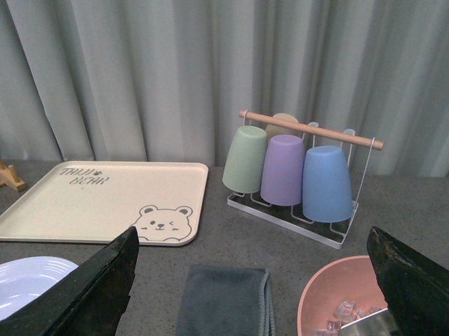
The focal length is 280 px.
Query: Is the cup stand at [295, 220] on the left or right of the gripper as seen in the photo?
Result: right
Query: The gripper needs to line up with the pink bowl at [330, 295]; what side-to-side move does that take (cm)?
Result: right 11.5
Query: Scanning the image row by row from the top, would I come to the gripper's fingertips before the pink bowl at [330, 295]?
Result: yes
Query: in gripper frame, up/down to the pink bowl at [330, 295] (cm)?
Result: down 21.9
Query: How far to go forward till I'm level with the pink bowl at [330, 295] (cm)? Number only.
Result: 13.3
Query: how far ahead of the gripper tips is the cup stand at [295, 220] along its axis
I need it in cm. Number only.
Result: 32.7
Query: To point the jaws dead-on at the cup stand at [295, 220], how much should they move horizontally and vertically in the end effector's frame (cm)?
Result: right 12.1, then down 26.9
